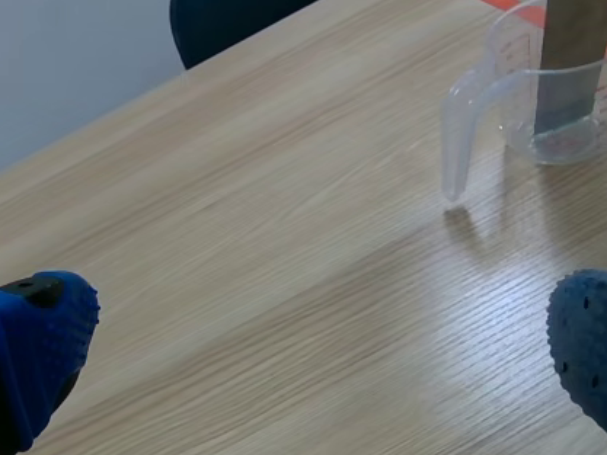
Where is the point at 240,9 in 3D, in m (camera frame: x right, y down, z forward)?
(-0.076, -0.260, 0.703)

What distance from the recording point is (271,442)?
0.323 metres

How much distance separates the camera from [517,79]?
1.158ft

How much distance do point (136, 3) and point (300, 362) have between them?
1.845 feet

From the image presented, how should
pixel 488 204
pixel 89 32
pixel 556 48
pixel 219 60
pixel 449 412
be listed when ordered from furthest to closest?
pixel 89 32, pixel 219 60, pixel 488 204, pixel 556 48, pixel 449 412

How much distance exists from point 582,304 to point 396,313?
264 millimetres

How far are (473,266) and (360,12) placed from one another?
38.4cm

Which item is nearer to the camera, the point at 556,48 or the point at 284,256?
the point at 556,48

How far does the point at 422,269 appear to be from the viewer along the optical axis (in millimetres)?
378

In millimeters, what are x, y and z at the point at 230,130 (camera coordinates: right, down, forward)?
(-71, -94, 564)

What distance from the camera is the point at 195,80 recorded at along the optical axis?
2.156ft

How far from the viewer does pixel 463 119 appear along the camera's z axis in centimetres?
37.3

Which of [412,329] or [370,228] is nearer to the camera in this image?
[412,329]

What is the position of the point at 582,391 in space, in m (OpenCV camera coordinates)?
(0.049, 0.029, 0.100)

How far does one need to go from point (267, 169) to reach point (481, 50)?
0.220 meters

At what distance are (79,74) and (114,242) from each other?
0.357 metres

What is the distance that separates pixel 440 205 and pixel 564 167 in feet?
0.282

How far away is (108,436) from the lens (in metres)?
0.357

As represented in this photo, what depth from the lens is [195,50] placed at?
0.692 m

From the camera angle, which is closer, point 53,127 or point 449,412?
point 449,412

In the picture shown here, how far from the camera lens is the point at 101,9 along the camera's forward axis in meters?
0.714

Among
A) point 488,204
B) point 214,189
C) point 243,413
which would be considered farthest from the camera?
point 214,189

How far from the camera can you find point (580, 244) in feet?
1.169
